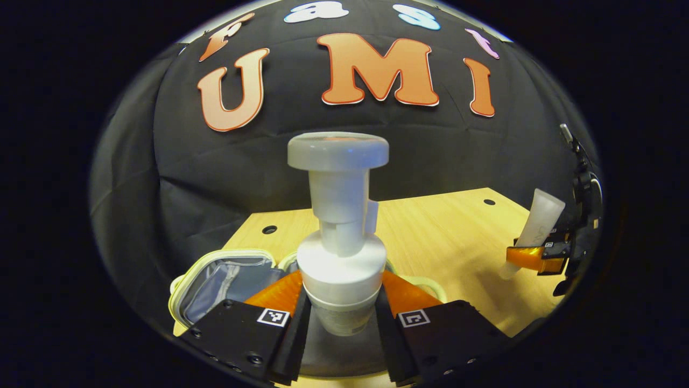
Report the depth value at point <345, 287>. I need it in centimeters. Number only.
7.6
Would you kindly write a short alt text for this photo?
Gripper holding a white object above a table
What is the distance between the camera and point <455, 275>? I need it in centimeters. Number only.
31.5
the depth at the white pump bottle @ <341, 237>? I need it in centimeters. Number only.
7.7
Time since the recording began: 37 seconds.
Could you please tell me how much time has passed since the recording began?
37 seconds have passed since the recording began.
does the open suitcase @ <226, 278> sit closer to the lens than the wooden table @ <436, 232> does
yes
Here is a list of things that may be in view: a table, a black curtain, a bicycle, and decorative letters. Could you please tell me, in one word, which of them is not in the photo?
Bicycle
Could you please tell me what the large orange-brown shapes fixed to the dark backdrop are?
They are decorative letters.
